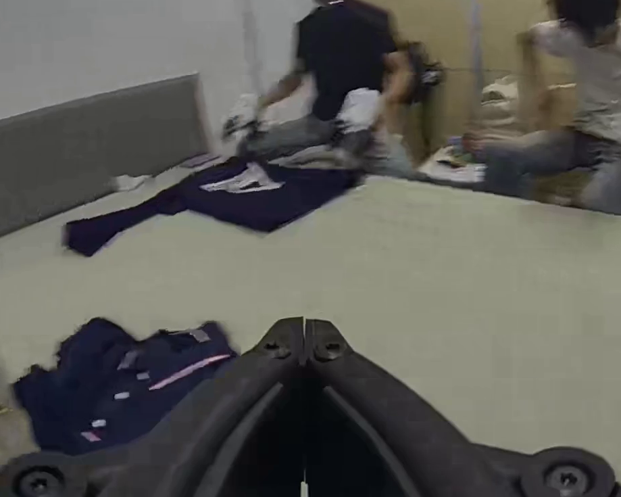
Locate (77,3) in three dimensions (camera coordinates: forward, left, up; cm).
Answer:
(105.5, 88.8, 86.7)

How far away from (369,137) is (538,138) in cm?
68.1

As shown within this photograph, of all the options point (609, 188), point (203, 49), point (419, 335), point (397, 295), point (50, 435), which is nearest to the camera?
point (50, 435)

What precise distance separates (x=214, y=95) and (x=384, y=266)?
1.33m

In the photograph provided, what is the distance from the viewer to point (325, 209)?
3.604ft

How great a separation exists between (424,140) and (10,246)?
6.647 ft

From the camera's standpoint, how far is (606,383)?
459 mm

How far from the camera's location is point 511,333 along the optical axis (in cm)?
59.8

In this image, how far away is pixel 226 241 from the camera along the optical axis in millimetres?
984

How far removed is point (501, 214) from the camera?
970 mm

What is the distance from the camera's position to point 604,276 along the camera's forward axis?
66.8 centimetres

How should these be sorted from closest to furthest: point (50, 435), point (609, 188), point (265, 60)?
1. point (50, 435)
2. point (609, 188)
3. point (265, 60)

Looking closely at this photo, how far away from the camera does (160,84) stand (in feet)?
4.68

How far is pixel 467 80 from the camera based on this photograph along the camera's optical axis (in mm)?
1822

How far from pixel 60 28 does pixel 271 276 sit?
1.19m

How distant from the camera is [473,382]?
53.0cm

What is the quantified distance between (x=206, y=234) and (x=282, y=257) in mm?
260

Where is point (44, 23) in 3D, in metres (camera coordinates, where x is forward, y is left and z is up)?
(0.988, 0.969, 0.750)

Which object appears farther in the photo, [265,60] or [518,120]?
[265,60]

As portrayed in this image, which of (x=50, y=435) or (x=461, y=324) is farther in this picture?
(x=461, y=324)

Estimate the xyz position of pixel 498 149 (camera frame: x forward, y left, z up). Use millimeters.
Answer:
(1295, -705, 339)

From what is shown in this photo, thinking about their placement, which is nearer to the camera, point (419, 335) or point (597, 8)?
point (419, 335)

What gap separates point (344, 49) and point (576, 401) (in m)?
1.35
